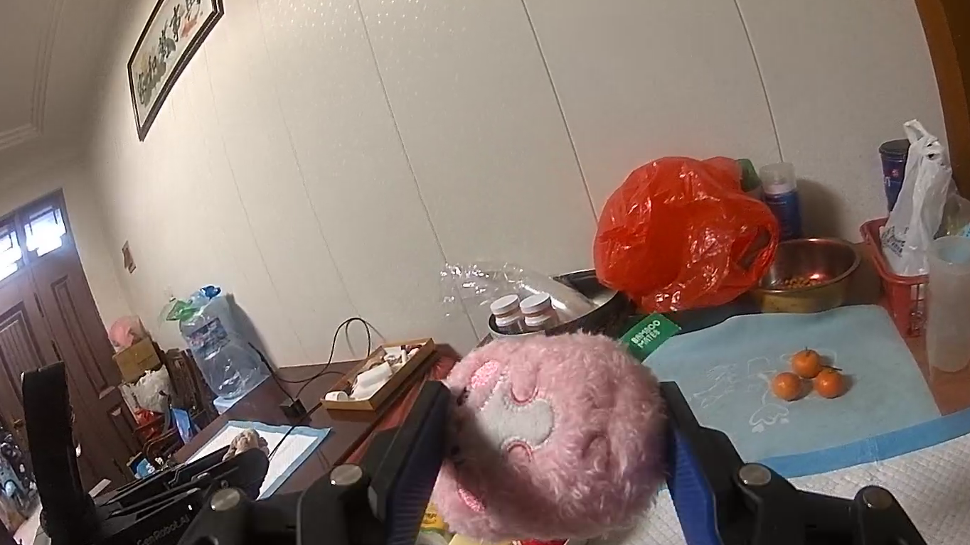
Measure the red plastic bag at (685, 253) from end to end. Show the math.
Actual size ≈ 22.0 cm
Edge pixels: (685, 158), (685, 308)
Size in pixels = 308 - 158 = 150 px
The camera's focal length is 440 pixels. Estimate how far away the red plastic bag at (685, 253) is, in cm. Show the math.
Distance = focal length * actual size / size in pixels = 440 * 22.0 / 150 = 64.5 cm
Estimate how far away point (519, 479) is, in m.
0.098
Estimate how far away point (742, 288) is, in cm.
56.2
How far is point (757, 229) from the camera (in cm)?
55.2
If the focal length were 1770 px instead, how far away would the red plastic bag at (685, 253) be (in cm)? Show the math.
Distance = focal length * actual size / size in pixels = 1770 * 22.0 / 150 = 259.6 cm
